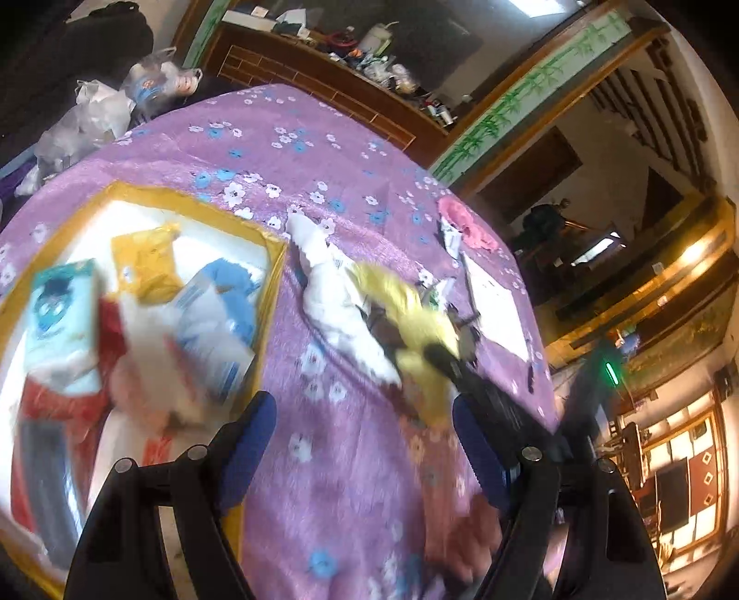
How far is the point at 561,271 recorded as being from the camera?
2.871 meters

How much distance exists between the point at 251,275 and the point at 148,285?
0.089m

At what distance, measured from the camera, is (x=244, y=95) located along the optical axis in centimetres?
39.6

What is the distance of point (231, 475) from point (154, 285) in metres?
0.155

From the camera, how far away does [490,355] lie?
1.385ft

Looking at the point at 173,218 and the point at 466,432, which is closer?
the point at 466,432

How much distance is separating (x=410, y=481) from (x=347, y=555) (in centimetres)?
9.5

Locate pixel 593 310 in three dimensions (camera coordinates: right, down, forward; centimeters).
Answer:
(186.6, -7.1, 176.4)

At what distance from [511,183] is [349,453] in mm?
4856

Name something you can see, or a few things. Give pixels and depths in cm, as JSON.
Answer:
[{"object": "yellow-rimmed box", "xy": [273, 285], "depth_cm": 20.9}, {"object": "yellow packet", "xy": [148, 262], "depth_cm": 15.6}]

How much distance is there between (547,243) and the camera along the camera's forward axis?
2.859m

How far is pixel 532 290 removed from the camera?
262.8 centimetres

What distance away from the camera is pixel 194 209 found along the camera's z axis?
0.652ft

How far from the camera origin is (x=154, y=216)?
0.188 meters

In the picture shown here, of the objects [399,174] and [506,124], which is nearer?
[399,174]

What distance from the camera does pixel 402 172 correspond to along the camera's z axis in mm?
597

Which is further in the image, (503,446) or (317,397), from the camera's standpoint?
(317,397)

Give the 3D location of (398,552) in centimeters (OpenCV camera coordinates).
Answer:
(2.8, 19.8, 17.9)
